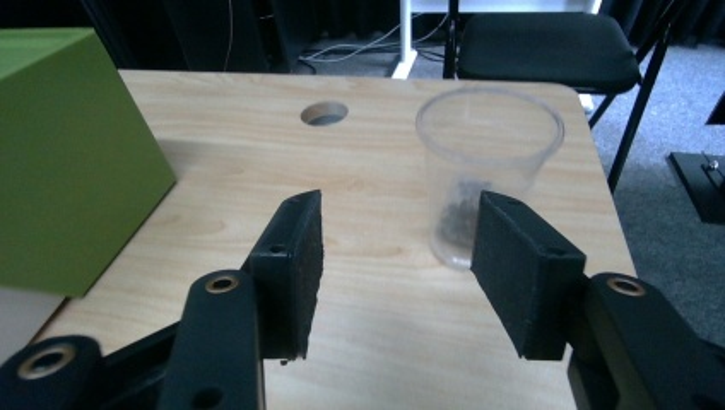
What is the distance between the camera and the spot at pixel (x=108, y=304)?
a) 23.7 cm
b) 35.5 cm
a
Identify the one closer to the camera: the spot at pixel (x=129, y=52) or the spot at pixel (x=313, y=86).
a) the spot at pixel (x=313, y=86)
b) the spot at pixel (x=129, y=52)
a
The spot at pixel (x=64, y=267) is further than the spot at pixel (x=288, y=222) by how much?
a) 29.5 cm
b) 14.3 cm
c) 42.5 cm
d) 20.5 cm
b
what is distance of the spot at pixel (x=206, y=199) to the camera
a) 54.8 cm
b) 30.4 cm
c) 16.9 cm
b
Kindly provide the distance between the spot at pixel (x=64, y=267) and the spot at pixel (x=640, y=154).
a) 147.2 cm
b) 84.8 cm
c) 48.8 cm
a
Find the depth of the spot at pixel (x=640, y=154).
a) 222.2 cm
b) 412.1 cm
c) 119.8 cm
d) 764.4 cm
c
